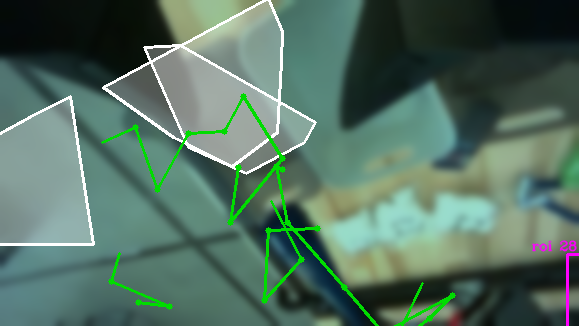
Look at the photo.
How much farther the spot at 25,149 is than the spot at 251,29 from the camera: 143.7 cm.
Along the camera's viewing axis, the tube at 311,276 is 15.5 cm out.
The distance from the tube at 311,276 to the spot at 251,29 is 18.7 cm.
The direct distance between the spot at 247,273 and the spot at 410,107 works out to 216.5 cm.
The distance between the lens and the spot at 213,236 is 200.2 cm.
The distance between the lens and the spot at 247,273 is 225.7 cm.
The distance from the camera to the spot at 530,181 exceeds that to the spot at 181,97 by 29.6 cm.
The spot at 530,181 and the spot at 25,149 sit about 224.5 cm from each other.
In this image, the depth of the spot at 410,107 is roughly 34.5 cm.
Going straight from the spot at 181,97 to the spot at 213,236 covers 203.3 cm.
